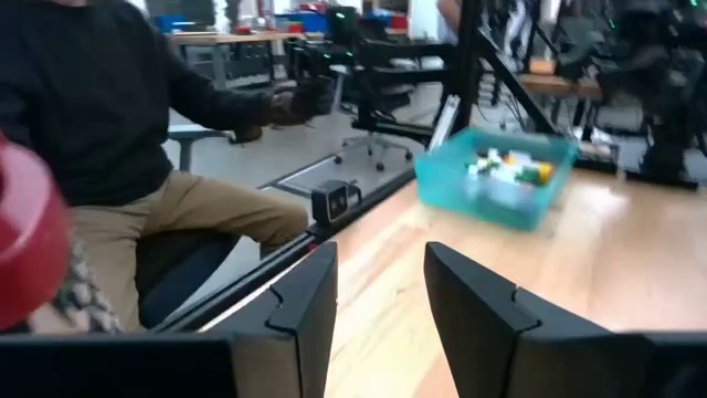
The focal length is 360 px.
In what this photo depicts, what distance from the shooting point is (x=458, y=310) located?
3.18 inches

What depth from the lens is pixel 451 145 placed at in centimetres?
61.6

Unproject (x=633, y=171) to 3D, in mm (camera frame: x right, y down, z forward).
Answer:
(480, -43, 605)

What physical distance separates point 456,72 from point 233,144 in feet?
10.633

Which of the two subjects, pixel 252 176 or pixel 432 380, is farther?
pixel 252 176

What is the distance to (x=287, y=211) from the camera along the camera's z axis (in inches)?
36.24

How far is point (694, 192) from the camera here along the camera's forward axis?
56.6 centimetres

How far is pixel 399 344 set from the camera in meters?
0.301

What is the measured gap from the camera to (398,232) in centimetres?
46.6

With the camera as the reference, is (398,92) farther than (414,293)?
Yes

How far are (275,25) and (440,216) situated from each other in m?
3.926

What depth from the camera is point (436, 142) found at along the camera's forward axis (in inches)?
28.78

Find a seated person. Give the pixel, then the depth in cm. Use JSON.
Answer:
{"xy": [122, 122], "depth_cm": 68.9}

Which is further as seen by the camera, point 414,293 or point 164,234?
point 164,234

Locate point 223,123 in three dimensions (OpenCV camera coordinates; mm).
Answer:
(-292, -167, 814)

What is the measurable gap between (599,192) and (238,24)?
374.9 centimetres

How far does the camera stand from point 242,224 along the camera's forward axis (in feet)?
2.880

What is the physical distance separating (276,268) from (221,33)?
3.590m
